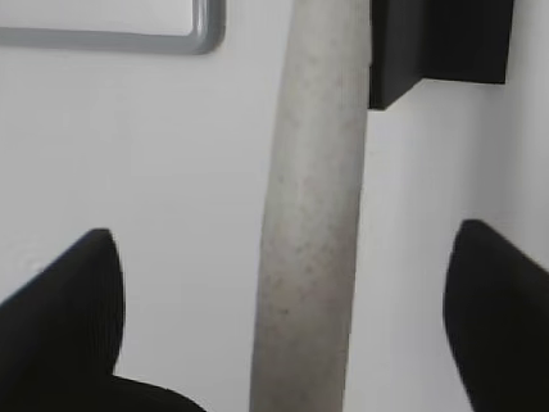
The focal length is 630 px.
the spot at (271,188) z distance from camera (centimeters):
11.7
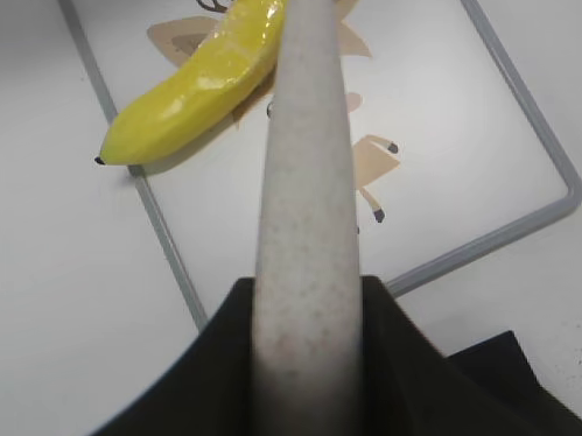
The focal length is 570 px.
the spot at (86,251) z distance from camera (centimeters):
35.0
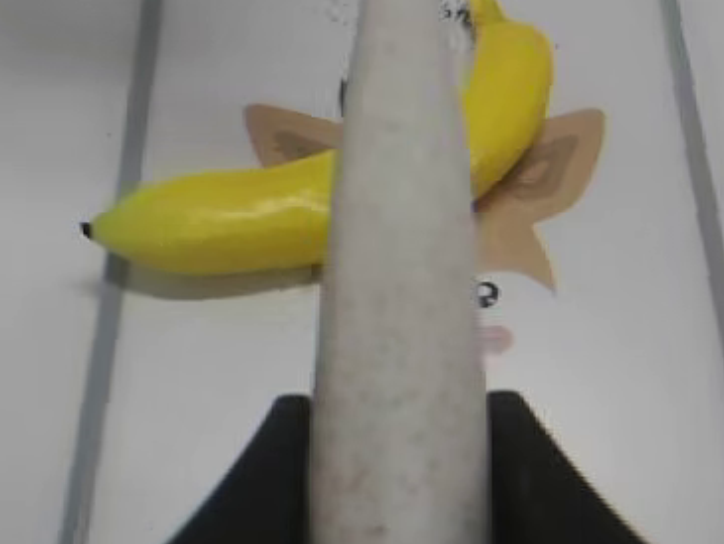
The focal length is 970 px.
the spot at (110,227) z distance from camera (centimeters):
31.7
